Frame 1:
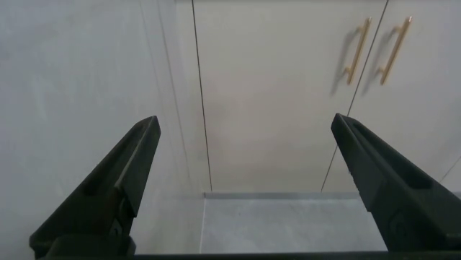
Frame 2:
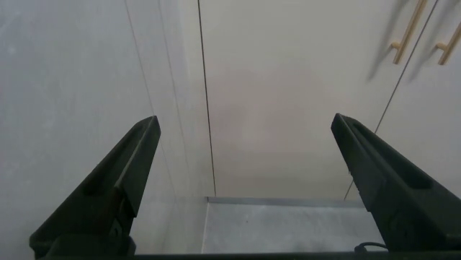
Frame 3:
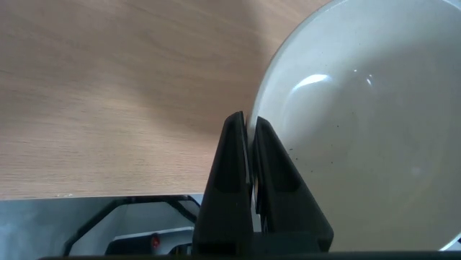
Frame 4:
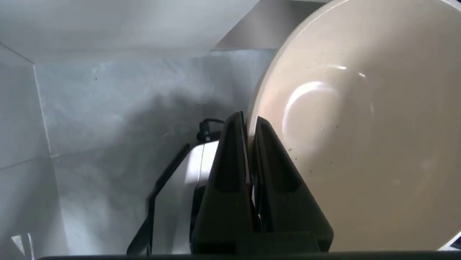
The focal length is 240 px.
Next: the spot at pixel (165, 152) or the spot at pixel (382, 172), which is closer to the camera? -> The spot at pixel (382, 172)
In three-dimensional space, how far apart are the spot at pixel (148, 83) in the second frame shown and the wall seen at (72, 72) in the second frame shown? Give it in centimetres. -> 11 centimeters
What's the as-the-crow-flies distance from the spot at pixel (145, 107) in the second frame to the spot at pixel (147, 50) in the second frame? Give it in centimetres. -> 6 centimeters
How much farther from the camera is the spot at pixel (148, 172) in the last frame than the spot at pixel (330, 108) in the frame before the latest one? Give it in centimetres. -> 56 centimeters
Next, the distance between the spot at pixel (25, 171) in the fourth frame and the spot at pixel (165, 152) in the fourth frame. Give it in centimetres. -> 34 centimeters
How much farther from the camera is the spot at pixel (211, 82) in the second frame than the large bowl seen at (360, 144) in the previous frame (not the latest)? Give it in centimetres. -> 31 centimeters
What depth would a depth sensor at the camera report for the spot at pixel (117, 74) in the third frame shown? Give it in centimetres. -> 15 centimeters
